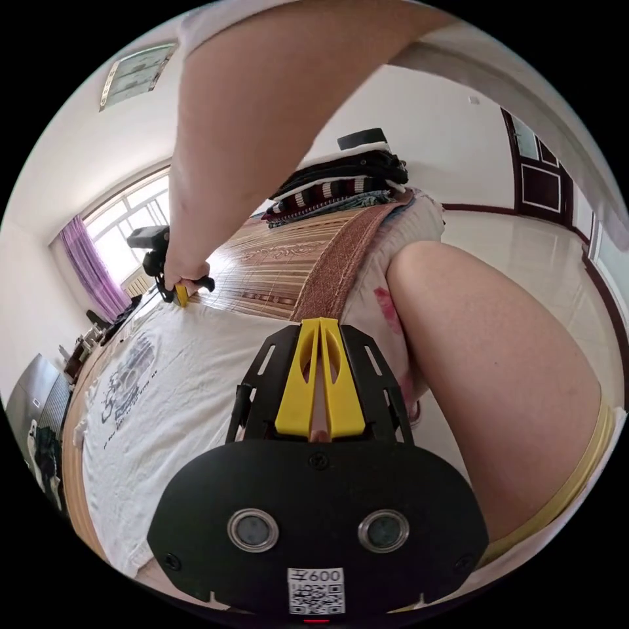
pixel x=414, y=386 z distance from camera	23.4 centimetres
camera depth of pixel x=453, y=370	14.8 centimetres
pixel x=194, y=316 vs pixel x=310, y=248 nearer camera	pixel x=310, y=248
